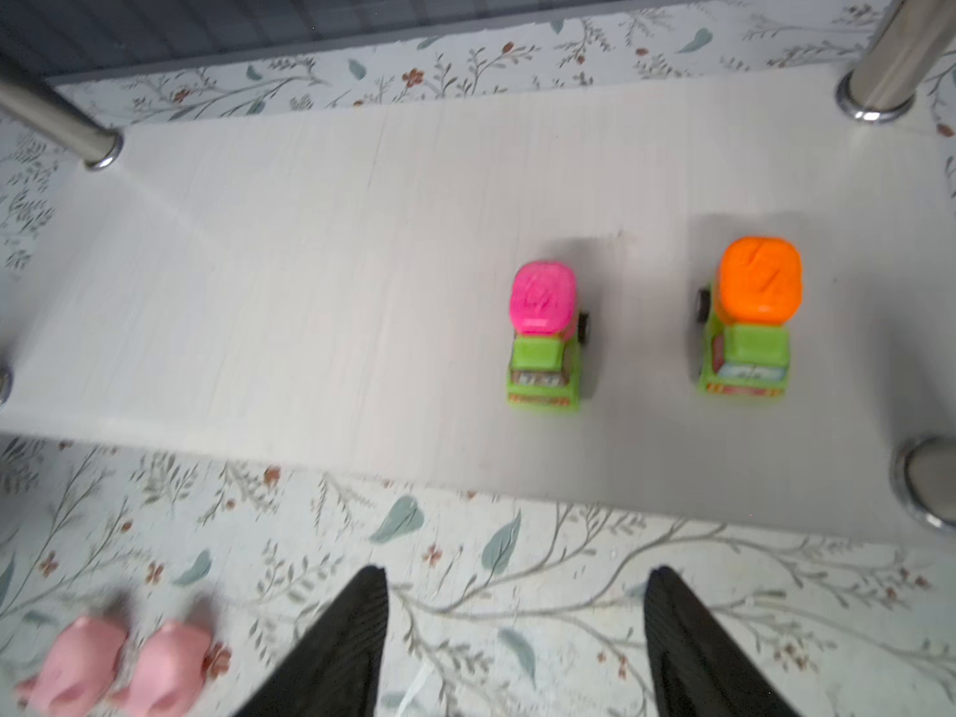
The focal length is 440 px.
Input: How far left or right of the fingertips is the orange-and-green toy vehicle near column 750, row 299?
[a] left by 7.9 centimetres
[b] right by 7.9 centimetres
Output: [b] right by 7.9 centimetres
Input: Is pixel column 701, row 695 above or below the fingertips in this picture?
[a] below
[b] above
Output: [a] below
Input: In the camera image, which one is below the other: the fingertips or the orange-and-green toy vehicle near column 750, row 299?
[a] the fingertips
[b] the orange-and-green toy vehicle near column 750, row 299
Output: [a] the fingertips
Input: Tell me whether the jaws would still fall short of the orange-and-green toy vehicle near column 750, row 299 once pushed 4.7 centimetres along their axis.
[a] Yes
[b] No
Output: [a] Yes
